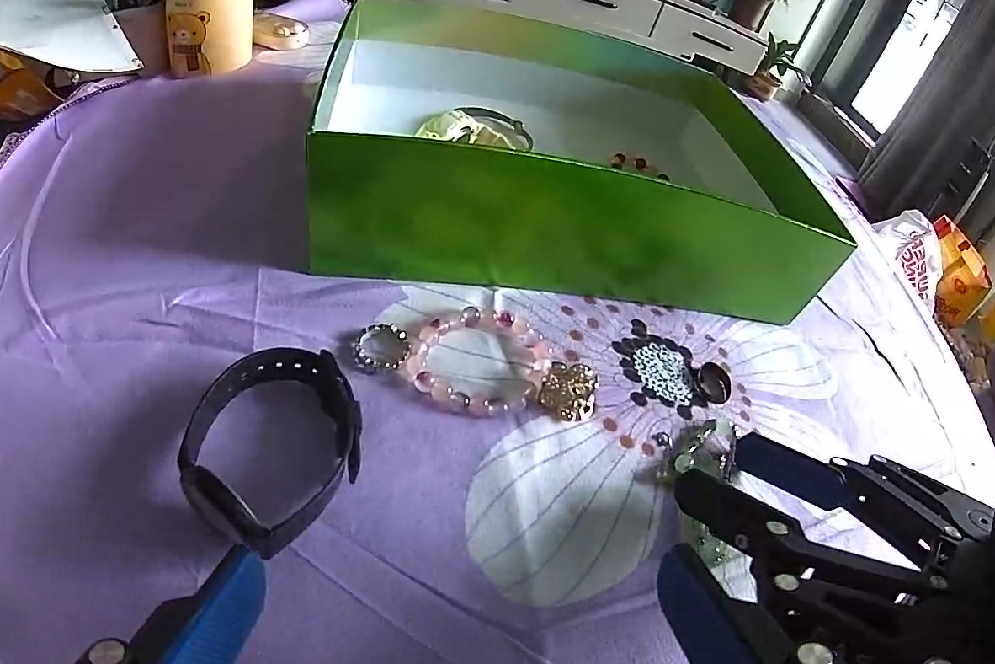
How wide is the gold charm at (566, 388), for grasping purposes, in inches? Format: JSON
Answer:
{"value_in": 0.9}
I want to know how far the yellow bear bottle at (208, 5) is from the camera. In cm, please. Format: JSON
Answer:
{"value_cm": 25.6}
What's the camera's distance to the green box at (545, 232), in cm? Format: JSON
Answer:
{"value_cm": 20.4}
